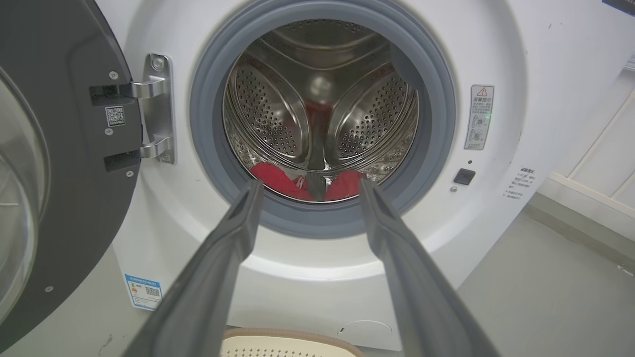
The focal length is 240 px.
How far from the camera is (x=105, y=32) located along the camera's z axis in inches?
8.45

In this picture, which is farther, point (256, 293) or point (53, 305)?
point (256, 293)

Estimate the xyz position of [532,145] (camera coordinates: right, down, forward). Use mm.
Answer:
(268, -30, 292)

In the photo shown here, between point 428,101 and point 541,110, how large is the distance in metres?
0.128

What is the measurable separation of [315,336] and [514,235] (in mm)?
1188

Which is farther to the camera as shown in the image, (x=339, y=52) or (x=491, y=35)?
(x=339, y=52)

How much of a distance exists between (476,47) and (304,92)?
1.641 feet

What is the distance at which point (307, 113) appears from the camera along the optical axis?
0.740 metres

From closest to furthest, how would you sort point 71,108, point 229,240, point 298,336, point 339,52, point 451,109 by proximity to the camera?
point 229,240 → point 71,108 → point 451,109 → point 298,336 → point 339,52

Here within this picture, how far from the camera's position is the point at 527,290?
2.759ft

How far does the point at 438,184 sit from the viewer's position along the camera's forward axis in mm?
349

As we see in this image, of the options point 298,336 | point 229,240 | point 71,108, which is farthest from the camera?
point 298,336

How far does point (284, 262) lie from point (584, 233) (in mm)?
1629

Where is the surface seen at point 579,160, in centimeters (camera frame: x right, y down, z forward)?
(147.5, -4.5, 128.5)

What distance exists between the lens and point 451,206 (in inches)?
14.27

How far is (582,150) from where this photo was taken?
1.253m

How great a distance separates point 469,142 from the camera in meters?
0.315

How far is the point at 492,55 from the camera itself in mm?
262

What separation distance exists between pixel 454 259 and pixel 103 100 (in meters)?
0.515

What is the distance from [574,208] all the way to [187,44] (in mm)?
2084

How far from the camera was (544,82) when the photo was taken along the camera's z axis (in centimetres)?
25.7

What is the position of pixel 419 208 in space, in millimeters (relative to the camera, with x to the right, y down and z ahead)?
(160, 61, 372)
